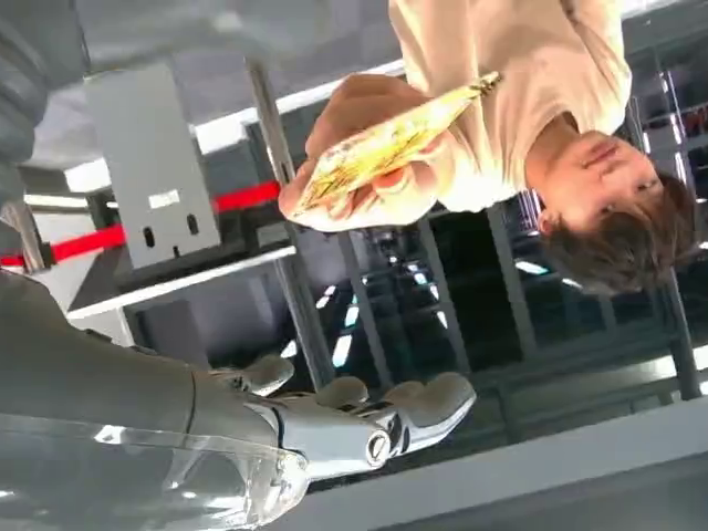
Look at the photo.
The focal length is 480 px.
What's the camera depth reading for pixel [103, 89] (mm)?
Approx. 913 millimetres

Which sits further from the lens, pixel [176, 194] or pixel [38, 269]?
Pixel [38, 269]

Tell me how far into the scene pixel [157, 225] sits, measured from the camera. Answer in mm.
Approx. 910 millimetres

